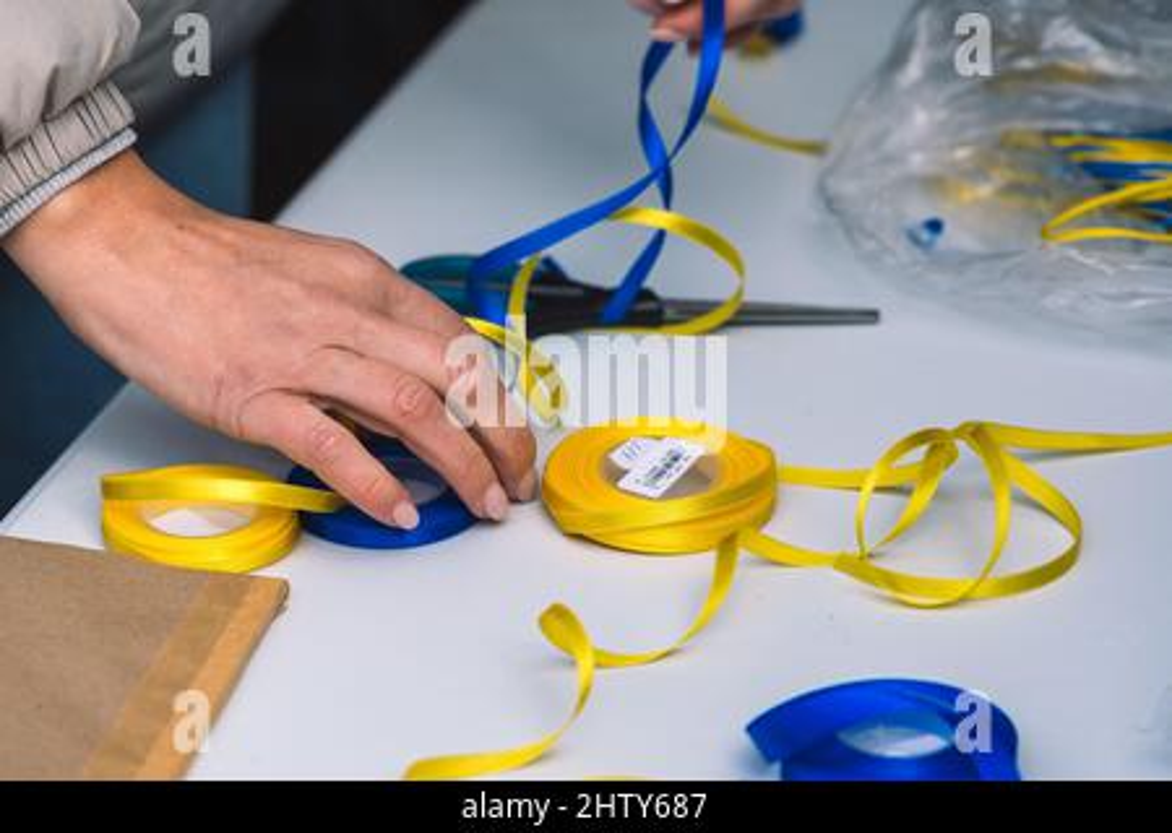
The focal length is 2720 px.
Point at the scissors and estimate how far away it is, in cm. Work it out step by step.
Location: (589, 303)
Endpoints: (402, 272), (871, 324)
Size in pixels = √((871 - 402)² + (324 - 272)²) = 472 px
Actual size ≈ 18.3 cm
Depth = focal length × actual size / size in pixels = 2720 × 18.3 / 472 = 105.5 cm
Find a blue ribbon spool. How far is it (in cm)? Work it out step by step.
Location: (871, 709)
Endpoints: (746, 730), (1017, 740)
Size in pixels = √((1017 - 746)² + (740 - 730)²) = 271 px
Actual size ≈ 8.2 cm
Depth = focal length × actual size / size in pixels = 2720 × 8.2 / 271 = 82.3 cm
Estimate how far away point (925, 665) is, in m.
0.859
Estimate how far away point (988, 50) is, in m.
1.168
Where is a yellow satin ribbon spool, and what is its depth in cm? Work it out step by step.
Location: (212, 493)
Endpoints: (102, 514), (342, 506)
Size in pixels = √((342 - 102)² + (514 - 506)²) = 240 px
Actual size ≈ 8.0 cm
Depth = focal length × actual size / size in pixels = 2720 × 8.0 / 240 = 90.7 cm
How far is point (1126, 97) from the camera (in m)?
1.143
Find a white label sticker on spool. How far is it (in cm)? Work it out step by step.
Location: (662, 467)
Endpoints: (623, 490), (701, 446)
Size in pixels = √((701 - 623)² + (490 - 446)²) = 90 px
Actual size ≈ 3.1 cm
Depth = focal length × actual size / size in pixels = 2720 × 3.1 / 90 = 93.7 cm
